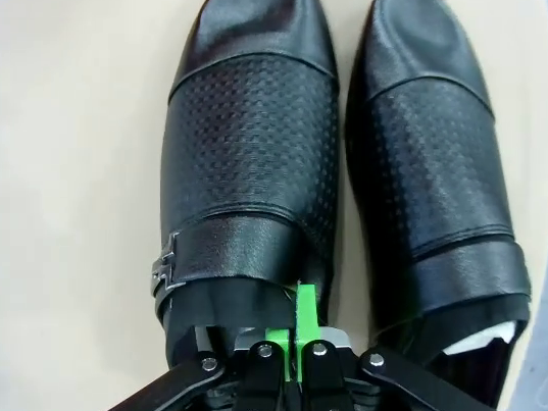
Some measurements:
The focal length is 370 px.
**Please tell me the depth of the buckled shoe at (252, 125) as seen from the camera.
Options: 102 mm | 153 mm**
153 mm

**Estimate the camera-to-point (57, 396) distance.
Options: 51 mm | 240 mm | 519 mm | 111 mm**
240 mm

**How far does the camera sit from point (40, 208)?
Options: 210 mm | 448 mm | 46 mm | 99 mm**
210 mm

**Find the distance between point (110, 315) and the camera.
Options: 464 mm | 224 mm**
224 mm

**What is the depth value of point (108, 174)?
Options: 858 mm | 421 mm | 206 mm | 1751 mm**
206 mm

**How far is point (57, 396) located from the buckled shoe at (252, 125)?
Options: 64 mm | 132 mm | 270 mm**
270 mm

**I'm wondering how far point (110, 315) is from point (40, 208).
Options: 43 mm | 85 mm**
85 mm

